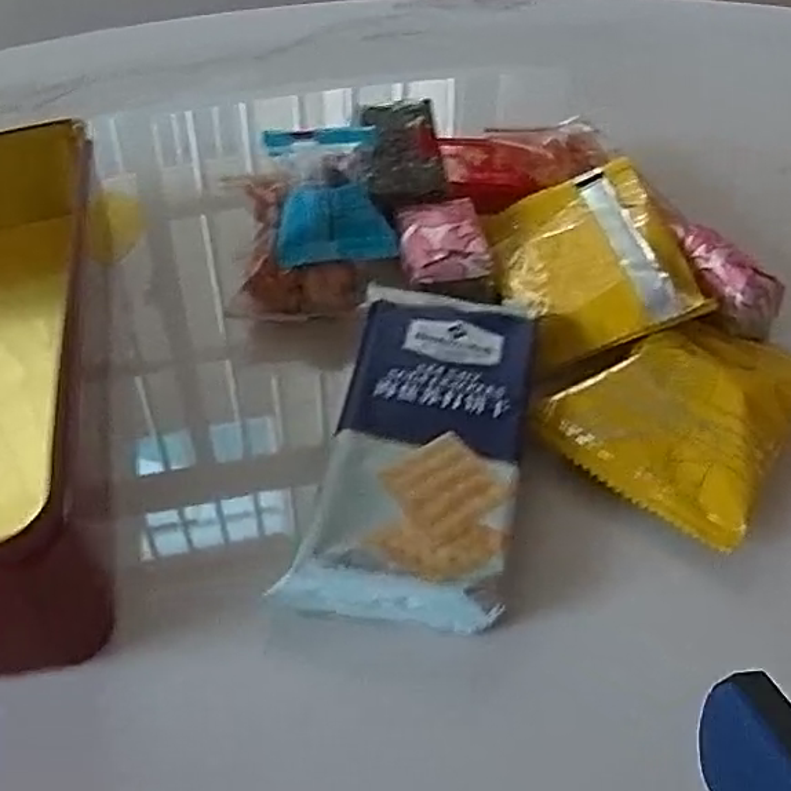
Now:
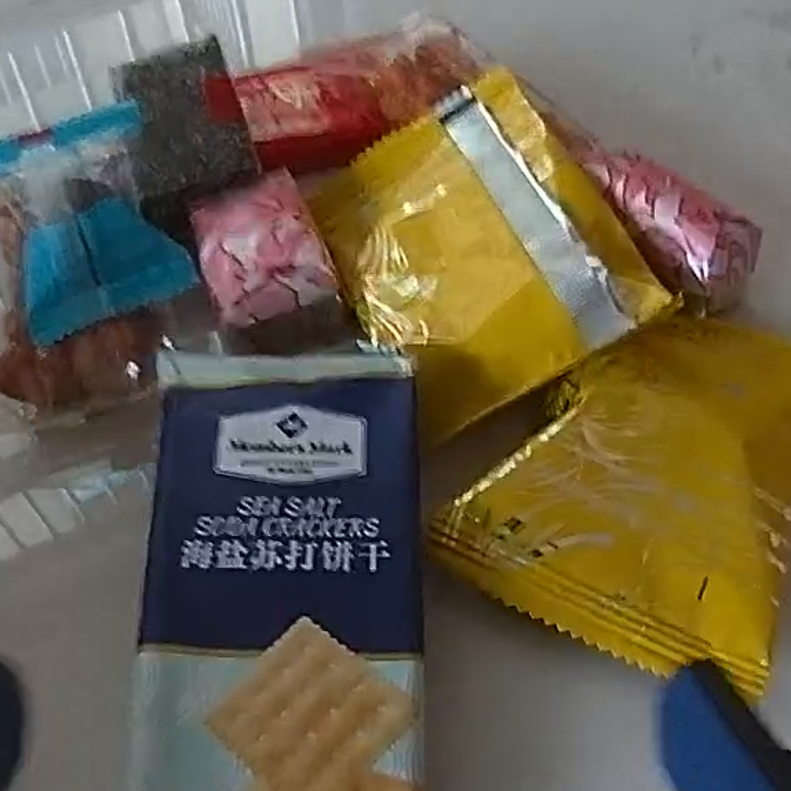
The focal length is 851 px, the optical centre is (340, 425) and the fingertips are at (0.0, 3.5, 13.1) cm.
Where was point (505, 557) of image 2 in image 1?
[577, 435]
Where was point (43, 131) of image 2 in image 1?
[307, 133]
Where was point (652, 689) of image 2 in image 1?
[664, 538]
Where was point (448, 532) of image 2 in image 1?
[544, 414]
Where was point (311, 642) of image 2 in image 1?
[452, 445]
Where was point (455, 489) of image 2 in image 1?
[552, 391]
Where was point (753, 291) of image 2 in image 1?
[775, 330]
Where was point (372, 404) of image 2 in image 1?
[509, 330]
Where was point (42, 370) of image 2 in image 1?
[282, 282]
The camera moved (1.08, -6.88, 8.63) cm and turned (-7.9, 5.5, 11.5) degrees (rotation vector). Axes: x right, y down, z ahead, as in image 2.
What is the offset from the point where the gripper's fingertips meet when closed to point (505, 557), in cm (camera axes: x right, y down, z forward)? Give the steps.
In image 1: (577, 435)
Lens distortion: small
With the camera's turn undone = (577, 435) rotated by (7.9, -5.5, -11.5) degrees = (479, 280)
Shift in y = 280 − 557 = -277 px
Pixels from centre = 280 − 425 = -145 px
Depth = (focal length × move down − pixels from centre × move ahead) ÷ shift = (851 × (-6.88) − (-145) × 8.63) ÷ (-277) = (-5854.88 − (-1251.35)) ÷ (-277) = -4603.53 ÷ (-277) = 16.6 cm
Right of the camera = (x − centre x) × depth ÷ focal length = (505 − 340) × 16.6 ÷ 851 = 3.2 cm
Down from the camera = (y − centre y) × depth ÷ focal length = (557 − 425) × 16.6 ÷ 851 = 2.6 cm
Offset = (right, down, depth) − fingertips = (3.2, 2.6, 16.6) − (0.0, 3.5, 13.1) = (3.2, -0.9, 3.5) cm
If I closed now, would that point be between the fingertips? no
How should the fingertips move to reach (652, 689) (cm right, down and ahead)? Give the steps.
In image 1: (664, 538)
Lens distortion: significant, but it mostly cancels in the depth
With the camera's turn undone = (664, 538) rotated by (7.9, -5.5, -11.5) degrees = (577, 363)
Shift in y = 363 − 689 = -326 px
Pixels from centre = 363 − 425 = -62 px
Depth = (focal length × move down − pixels from centre × move ahead) ÷ shift = (851 × (-6.88) − (-62) × 8.63) ÷ (-326) = (-5854.88 − (-535.06)) ÷ (-326) = -5319.82 ÷ (-326) = 16.3 cm
Right of the camera ≈ 6.5 cm
Down from the camera ≈ 5.5 cm
Offset = (right, down, depth) − fingertips = (6.5, 5.5, 16.3) − (0.0, 3.5, 13.1) = (6.5, 2.0, 3.2) cm
If I closed now, would that point be between the fingertips? no
